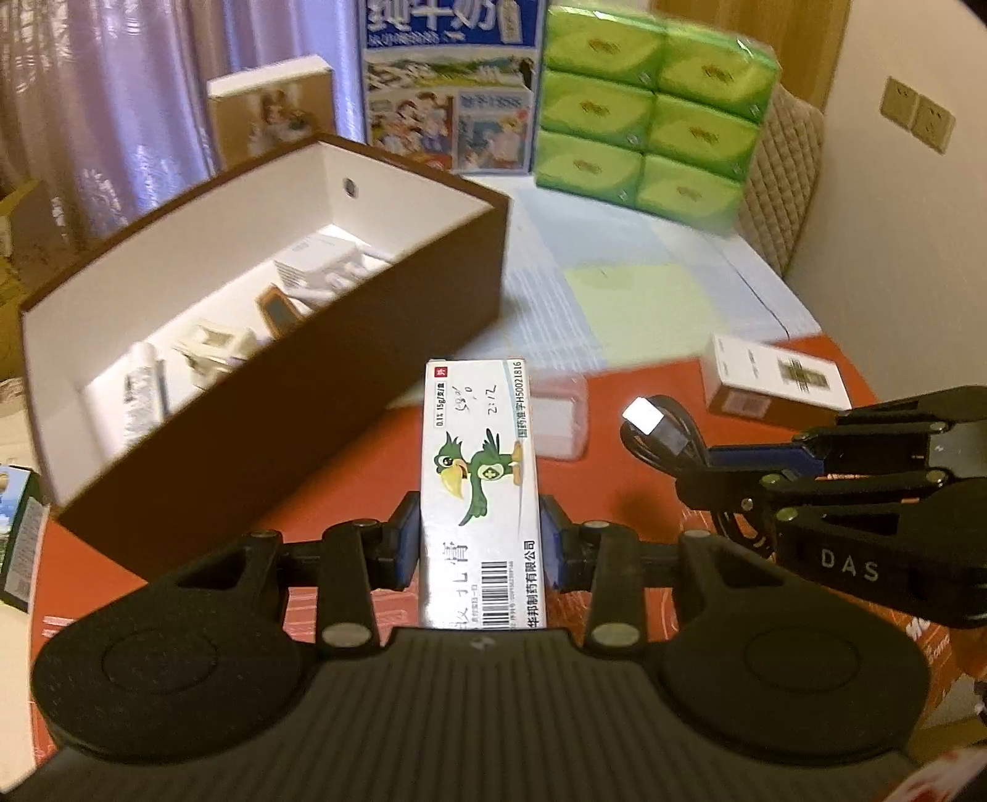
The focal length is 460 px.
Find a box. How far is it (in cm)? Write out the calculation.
Position in the image: (481, 544)
Opposite edges: (421, 495), (537, 493)
Size in pixels = √((537 − 421)² + (495 − 493)²) = 116 px
True size ≈ 3.7 cm
Depth = focal length × true size ÷ size in pixels = 460 × 3.7 ÷ 116 = 14.7 cm
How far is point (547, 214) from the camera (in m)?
0.513
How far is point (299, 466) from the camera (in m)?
0.276
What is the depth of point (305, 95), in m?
0.379
